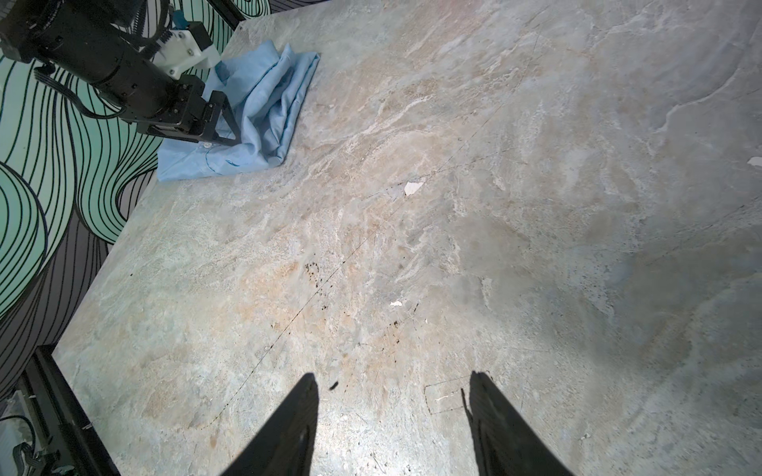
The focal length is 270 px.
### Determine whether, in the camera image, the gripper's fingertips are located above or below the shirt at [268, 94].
Below

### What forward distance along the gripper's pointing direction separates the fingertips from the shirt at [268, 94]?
About 14.6 in

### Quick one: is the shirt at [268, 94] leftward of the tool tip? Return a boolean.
True

